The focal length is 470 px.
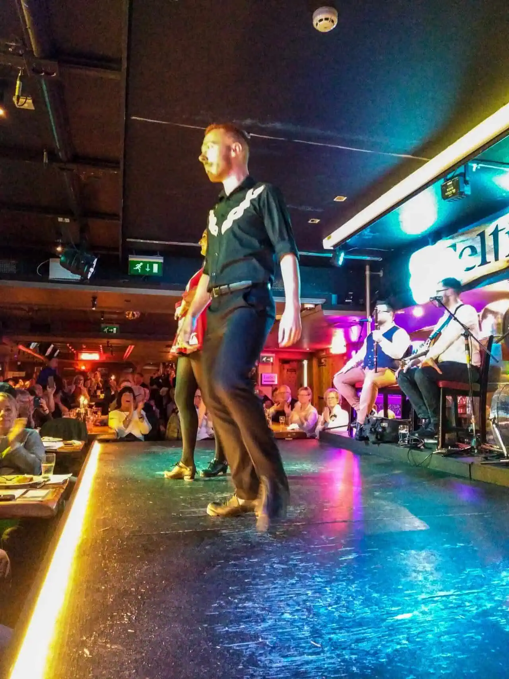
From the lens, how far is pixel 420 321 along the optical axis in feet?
25.6

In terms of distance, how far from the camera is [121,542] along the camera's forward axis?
1.42 meters

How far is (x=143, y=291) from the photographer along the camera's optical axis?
25.9ft

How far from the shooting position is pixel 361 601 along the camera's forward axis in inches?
40.0

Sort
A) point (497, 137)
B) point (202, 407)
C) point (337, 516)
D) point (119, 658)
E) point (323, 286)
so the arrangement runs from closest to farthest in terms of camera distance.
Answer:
point (119, 658), point (337, 516), point (497, 137), point (202, 407), point (323, 286)

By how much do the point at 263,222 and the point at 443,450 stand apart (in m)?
2.35

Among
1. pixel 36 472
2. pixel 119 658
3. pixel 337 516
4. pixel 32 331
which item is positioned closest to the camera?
pixel 119 658

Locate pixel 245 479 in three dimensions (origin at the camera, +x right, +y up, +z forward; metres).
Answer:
(-0.03, -0.48, 1.63)

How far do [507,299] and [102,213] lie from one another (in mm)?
5329

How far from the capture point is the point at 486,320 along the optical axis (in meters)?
5.95

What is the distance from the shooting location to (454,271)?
605 centimetres

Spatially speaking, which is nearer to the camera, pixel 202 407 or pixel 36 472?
pixel 36 472

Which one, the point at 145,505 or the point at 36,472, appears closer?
the point at 145,505

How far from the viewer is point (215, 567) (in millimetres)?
1219

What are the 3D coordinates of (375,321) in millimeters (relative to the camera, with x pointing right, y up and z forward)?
(1346, 195, 5266)

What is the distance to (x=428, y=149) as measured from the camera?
14.4ft

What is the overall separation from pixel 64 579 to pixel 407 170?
15.7ft

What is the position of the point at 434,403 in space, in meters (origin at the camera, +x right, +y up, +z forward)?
(1.38, -0.49, 3.63)

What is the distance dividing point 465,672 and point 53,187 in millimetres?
6029

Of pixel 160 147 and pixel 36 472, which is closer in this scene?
pixel 36 472

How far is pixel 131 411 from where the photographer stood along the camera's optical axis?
615cm

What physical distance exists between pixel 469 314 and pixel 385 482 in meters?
1.79

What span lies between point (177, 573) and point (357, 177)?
4645mm
